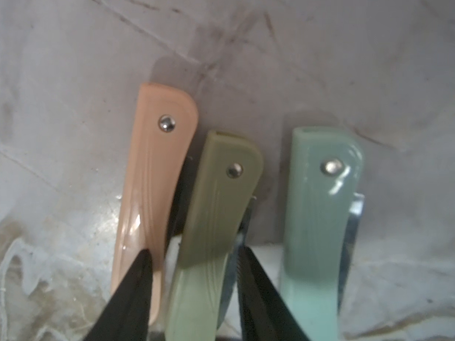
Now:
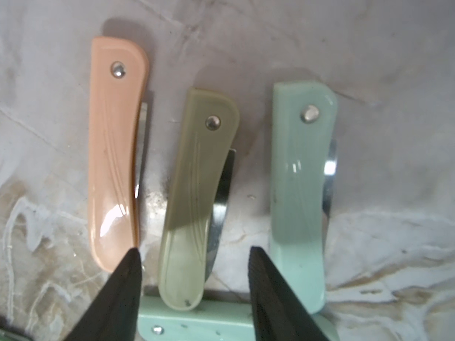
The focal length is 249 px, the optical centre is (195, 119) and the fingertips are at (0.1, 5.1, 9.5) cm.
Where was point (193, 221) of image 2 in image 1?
[206, 270]
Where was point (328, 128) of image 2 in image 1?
[351, 182]
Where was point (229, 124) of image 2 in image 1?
[252, 172]
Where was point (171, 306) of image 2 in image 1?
out of view
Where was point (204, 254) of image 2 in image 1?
[217, 306]
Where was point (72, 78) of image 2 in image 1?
[76, 115]
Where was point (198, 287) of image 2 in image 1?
[209, 338]
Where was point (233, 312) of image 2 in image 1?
out of view
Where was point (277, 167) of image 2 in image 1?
[292, 215]
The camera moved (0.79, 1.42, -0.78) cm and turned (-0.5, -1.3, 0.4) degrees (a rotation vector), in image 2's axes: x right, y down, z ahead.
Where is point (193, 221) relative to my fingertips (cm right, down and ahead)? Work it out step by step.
Match in image 1: (206, 270)
Lens distortion: small
Without the rotation = (206, 270) rotated by (0.5, 1.3, -0.4) degrees = (213, 267)
Disparity in y = 267 − 221 = 46 px
Pixels from centre = 267 − 119 = 148 px
Depth = (focal length × move down − pixels from centre × move ahead) ÷ disparity = (249 × 1.42 − 148 × (-0.78)) ÷ 46 = (353.58 − (-115.44)) ÷ 46 = 469.02 ÷ 46 = 10.2 cm
Right of the camera ≈ -0.1 cm
Down from the camera ≈ 3.9 cm
Offset = (right, down, depth) − fingertips = (-0.1, 3.9, 10.2) − (0.1, 5.1, 9.5) = (-0.2, -1.2, 0.7) cm
Between the fingers? maybe
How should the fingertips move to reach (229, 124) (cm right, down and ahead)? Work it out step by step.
Match in image 1: (252, 172)
Lens distortion: small
Without the rotation = (252, 172) rotated by (0.5, 1.3, -0.4) degrees = (258, 170)
Disparity in y = 170 − 124 = 46 px
Pixels from centre = 170 − 119 = 51 px
Depth = (focal length × move down − pixels from centre × move ahead) ÷ disparity = (249 × 1.42 − 51 × (-0.78)) ÷ 46 = (353.58 − (-39.78)) ÷ 46 = 393.36 ÷ 46 = 8.6 cm
Right of the camera = (x − centre x) × depth ÷ focal length = (229 − 195) × 8.6 ÷ 249 = 1.2 cm
Down from the camera = (y − centre y) × depth ÷ focal length = (124 − 119) × 8.6 ÷ 249 = 0.2 cm
Offset = (right, down, depth) − fingertips = (1.2, 0.2, 8.6) − (0.1, 5.1, 9.5) = (1.1, -4.9, -0.9) cm
Between the fingers? no
